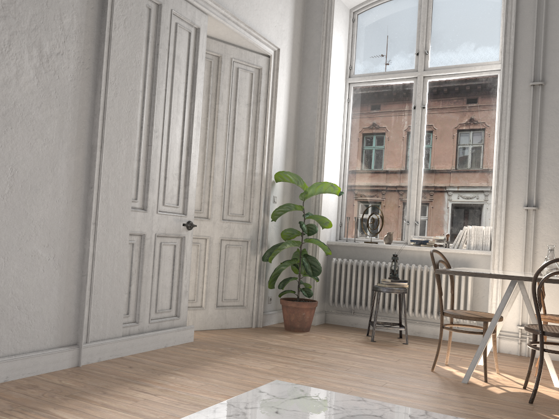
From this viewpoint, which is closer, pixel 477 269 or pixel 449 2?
pixel 477 269

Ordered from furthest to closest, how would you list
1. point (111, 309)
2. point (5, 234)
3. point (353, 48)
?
1. point (353, 48)
2. point (111, 309)
3. point (5, 234)

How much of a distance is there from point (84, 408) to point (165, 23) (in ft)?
9.54

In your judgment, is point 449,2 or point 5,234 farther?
point 449,2

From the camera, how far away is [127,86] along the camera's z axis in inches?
153

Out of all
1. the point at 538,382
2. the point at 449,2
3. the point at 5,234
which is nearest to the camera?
the point at 5,234

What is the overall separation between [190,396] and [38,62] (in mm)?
2155

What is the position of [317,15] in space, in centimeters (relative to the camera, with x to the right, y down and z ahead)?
(44, -222, 628)

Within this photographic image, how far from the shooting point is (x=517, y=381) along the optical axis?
12.9ft

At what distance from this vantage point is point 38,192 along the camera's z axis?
10.7 ft

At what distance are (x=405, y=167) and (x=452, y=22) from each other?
5.44 ft

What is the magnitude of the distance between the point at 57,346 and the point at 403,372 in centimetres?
240

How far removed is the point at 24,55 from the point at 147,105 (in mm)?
1086

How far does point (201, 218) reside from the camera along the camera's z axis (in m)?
5.17

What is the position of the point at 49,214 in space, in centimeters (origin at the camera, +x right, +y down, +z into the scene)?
(-142, 3, 333)

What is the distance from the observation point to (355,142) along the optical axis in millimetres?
6480

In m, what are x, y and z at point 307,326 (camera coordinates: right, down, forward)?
(0.28, 1.18, 5.47)

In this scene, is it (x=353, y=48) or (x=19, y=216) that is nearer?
(x=19, y=216)

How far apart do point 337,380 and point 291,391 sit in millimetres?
1869

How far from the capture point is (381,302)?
5.75 meters

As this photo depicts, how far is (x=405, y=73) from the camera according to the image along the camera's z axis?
245 inches

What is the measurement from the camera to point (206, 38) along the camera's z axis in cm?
474

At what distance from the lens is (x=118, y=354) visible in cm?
383
